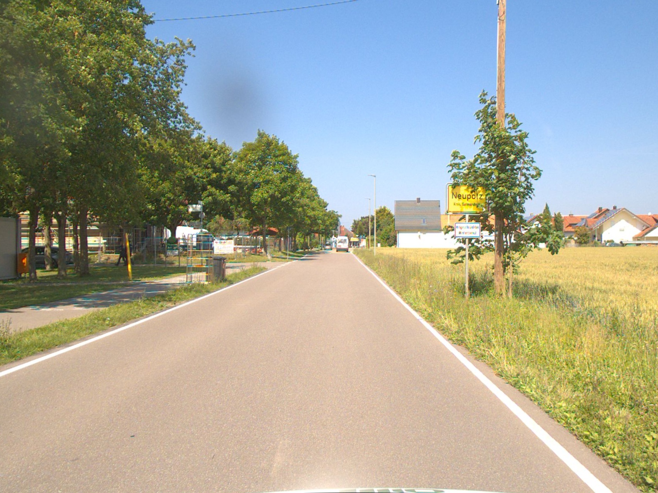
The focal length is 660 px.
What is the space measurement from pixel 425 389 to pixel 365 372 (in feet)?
3.93

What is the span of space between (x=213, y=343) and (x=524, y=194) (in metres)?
7.94

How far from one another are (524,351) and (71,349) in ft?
20.8

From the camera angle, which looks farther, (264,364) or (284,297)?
(284,297)

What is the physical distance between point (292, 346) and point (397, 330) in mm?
2486

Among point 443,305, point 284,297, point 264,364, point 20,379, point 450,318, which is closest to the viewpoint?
point 20,379

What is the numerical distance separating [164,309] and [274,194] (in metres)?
44.3

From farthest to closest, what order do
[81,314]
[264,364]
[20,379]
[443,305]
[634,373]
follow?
[81,314] > [443,305] > [264,364] > [20,379] > [634,373]

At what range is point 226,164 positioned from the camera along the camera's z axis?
5391cm

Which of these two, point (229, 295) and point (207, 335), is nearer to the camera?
point (207, 335)

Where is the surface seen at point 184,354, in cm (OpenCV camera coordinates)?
(-199, 143, 926)

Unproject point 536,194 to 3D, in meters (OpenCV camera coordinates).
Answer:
(4.68, -1.12, 14.80)

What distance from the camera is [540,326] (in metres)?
10.4

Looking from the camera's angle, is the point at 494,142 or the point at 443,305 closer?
the point at 443,305

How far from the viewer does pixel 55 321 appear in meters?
12.3

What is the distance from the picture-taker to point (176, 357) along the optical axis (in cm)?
901

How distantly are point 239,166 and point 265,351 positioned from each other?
46278 mm

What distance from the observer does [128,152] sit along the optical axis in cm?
3169

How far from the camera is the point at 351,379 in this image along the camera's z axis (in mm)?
7503

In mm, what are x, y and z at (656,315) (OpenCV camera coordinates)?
(4550, 911, 9060)

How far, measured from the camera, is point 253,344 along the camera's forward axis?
400 inches

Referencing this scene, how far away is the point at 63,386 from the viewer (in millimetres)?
7267

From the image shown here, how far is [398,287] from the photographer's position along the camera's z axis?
2231cm
